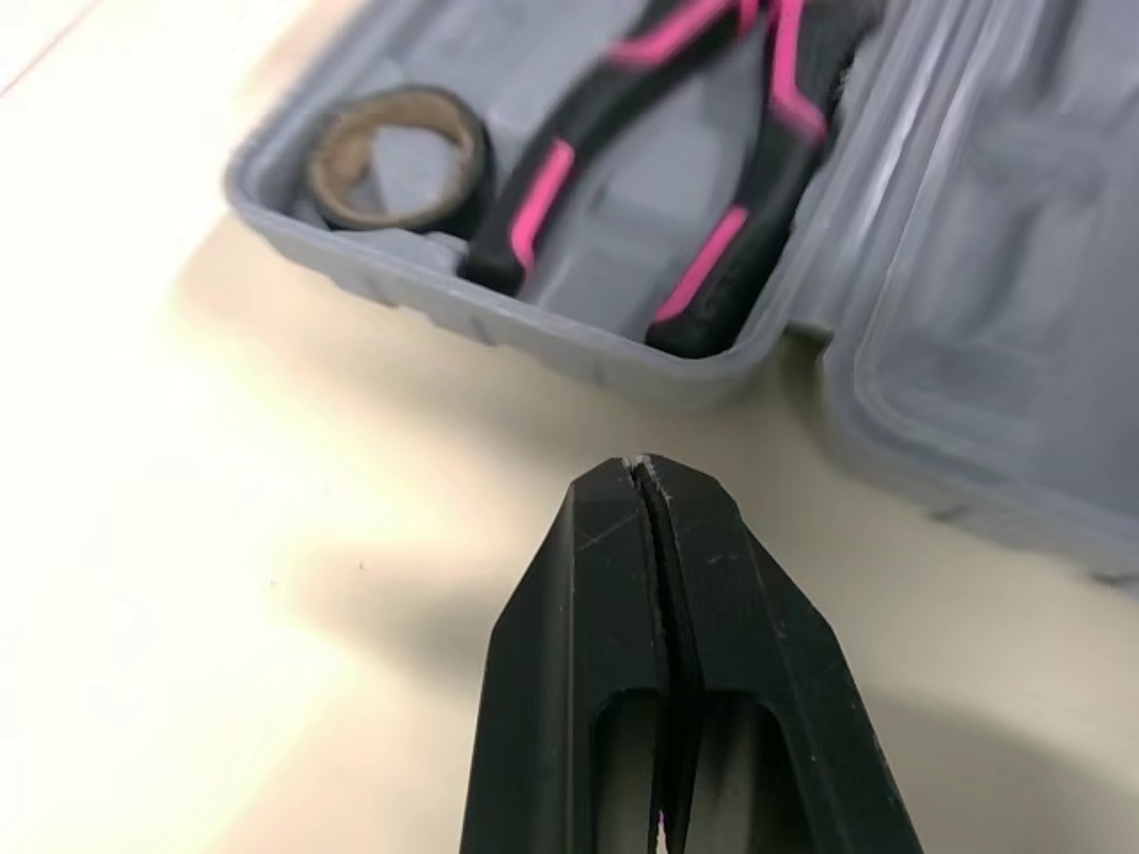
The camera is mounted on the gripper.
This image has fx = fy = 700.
**Question:** Checking: how far is the black tape roll from my camera right now?
**Answer:** About 160mm from the camera.

**Question:** Ignore everything else; how wide is the black tape roll?
**Answer:** Just about 42mm.

